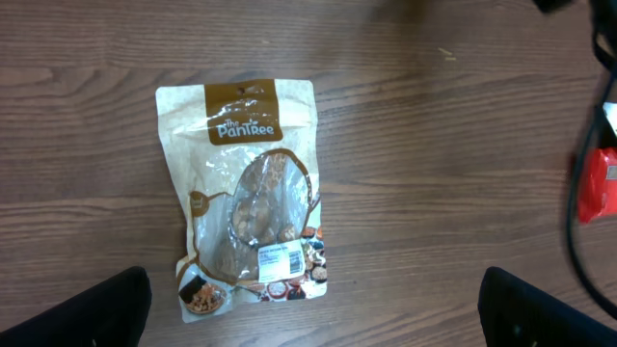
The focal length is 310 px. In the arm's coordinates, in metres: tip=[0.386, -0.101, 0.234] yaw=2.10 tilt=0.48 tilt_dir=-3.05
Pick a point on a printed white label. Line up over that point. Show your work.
Printed white label: at (281, 256)
Spot straight below the gripper: (261, 202)
Error right in the picture: about 0.020 m
Error up in the picture: about -0.055 m
Picture right, in the arm's axes = (cos(yaw), sin(yaw)) = (cos(2.10), sin(2.10)) = (-0.505, 0.863)
Picture up, in the arm's axes = (-sin(yaw), cos(yaw)) = (-0.863, -0.505)
Move = error right * picture right + error up * picture up = 0.020 * (-0.505, 0.863) + (-0.055) * (-0.863, -0.505) = (0.037, 0.045) m
Target = tip + move = (0.386, -0.101) + (0.037, 0.045) = (0.423, -0.056) m
Distance to move = sqrt(0.037^2 + 0.045^2) = 0.058 m
Already lined up (within 0.02 m)? 0.058 >= 0.02, so no
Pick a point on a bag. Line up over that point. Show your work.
Bag: at (238, 126)
Spot straight below the gripper: (261, 202)
Error right in the picture: about -0.023 m
Error up in the picture: about 0.072 m
Picture right, in the arm's axes = (cos(yaw), sin(yaw)) = (cos(2.10), sin(2.10)) = (-0.505, 0.863)
Picture up, in the arm's axes = (-sin(yaw), cos(yaw)) = (-0.863, -0.505)
Move = error right * picture right + error up * picture up = -0.023 * (-0.505, 0.863) + 0.072 * (-0.863, -0.505) = (-0.051, -0.056) m
Target = tip + move = (0.386, -0.101) + (-0.051, -0.056) = (0.335, -0.157) m
Distance to move = sqrt((-0.051)^2 + (-0.056)^2) = 0.076 m
Already lined up (within 0.02 m)? 0.076 >= 0.02, so no
